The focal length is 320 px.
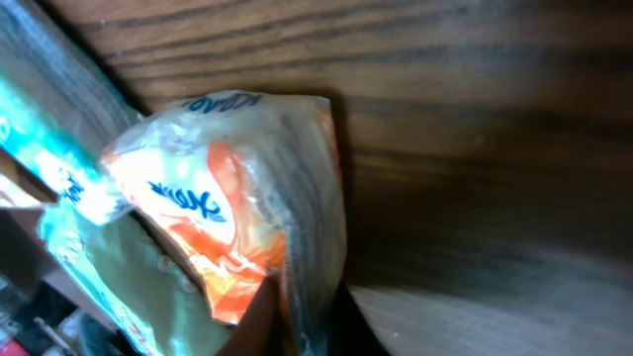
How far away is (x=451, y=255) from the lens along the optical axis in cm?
7.2

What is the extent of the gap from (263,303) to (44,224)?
163mm

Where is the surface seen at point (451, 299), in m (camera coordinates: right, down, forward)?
(0.034, 0.030, 0.079)

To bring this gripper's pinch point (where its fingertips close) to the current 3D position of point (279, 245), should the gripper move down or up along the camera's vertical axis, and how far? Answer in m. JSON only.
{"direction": "up", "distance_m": 0.020}

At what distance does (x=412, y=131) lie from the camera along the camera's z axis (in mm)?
62

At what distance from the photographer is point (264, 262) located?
0.242 feet

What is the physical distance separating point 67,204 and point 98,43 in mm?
82

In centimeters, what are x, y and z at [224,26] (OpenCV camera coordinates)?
(-2.0, -3.4, 7.3)

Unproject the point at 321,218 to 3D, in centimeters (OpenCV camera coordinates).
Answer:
(0.2, 0.9, 7.0)

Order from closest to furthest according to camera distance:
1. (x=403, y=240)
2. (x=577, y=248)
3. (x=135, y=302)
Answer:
1. (x=577, y=248)
2. (x=403, y=240)
3. (x=135, y=302)

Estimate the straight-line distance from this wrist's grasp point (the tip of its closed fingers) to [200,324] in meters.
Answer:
0.10

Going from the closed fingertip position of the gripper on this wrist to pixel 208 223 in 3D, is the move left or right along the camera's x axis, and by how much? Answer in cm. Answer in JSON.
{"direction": "left", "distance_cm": 2.4}

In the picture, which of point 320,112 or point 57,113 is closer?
point 320,112

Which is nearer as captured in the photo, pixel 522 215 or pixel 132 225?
pixel 522 215

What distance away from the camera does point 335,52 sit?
62 millimetres

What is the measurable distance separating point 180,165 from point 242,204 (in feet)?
0.06

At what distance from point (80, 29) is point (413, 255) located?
124 mm

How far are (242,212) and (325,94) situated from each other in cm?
3.0

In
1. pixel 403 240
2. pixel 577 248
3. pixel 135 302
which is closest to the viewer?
pixel 577 248

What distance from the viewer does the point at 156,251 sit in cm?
16.8

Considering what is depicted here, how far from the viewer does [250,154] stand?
0.06 meters

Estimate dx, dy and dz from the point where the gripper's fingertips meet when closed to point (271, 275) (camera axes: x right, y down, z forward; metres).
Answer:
(-0.010, -0.012, -0.020)

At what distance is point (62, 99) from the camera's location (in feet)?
0.30

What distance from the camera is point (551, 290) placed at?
6.3 cm

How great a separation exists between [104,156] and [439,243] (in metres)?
0.09

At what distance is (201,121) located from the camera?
7.1 centimetres

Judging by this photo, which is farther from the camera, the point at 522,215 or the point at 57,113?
the point at 57,113
